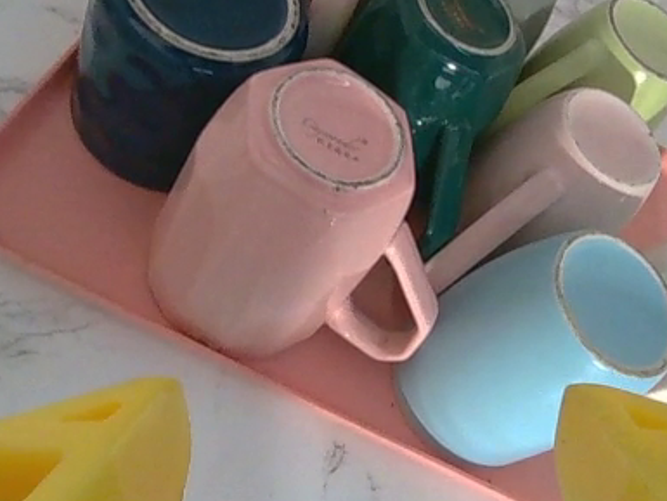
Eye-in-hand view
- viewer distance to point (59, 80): 305 millimetres.
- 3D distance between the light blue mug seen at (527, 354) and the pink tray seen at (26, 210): 206 millimetres.
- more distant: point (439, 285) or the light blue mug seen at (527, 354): Point (439, 285).
